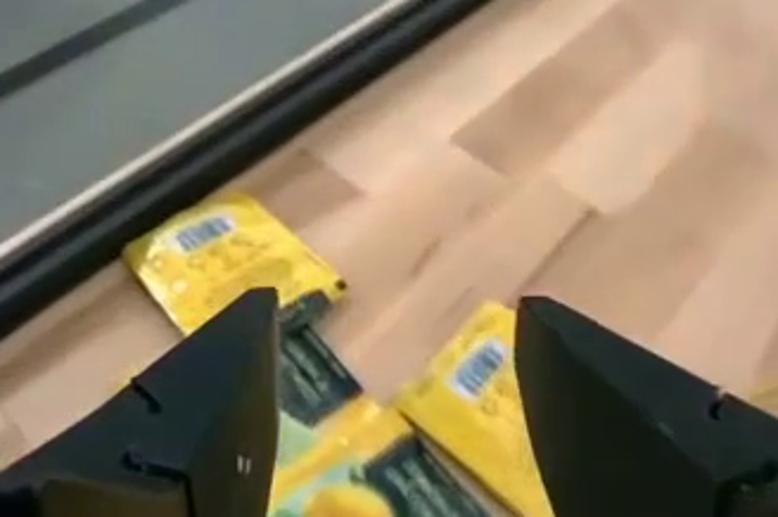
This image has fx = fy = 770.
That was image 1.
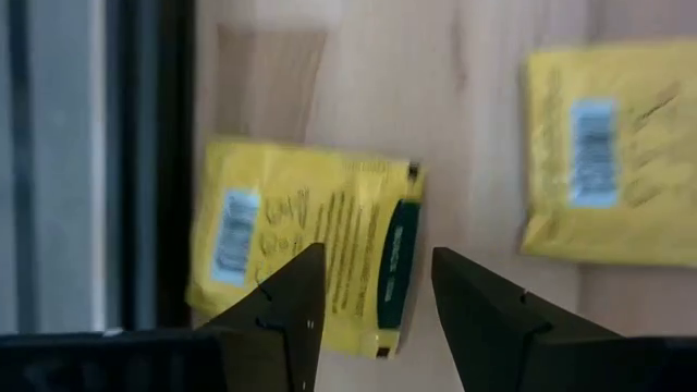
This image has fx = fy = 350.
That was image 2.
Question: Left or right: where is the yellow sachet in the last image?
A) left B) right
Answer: B

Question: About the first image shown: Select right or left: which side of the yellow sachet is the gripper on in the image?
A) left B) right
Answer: B

